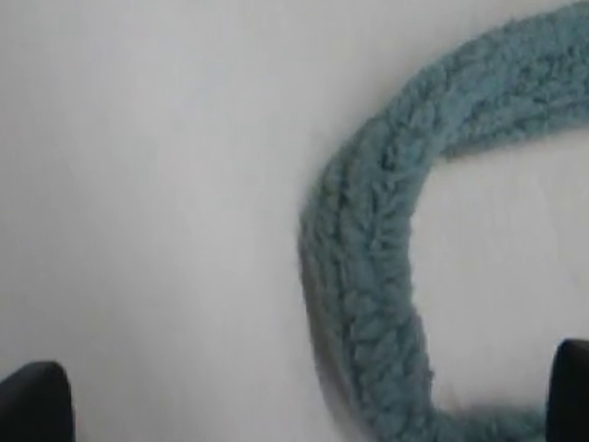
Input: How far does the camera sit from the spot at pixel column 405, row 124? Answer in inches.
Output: Roughly 6.9 in from the viewpoint.
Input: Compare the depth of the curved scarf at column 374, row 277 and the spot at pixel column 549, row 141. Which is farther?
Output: That would be the spot at pixel column 549, row 141.
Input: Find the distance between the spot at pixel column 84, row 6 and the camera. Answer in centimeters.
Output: Maybe 19.2 cm.
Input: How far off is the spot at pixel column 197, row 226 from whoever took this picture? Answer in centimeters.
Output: Approximately 18.8 cm.
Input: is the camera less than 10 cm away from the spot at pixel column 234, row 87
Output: no
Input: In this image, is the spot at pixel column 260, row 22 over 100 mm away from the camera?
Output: yes
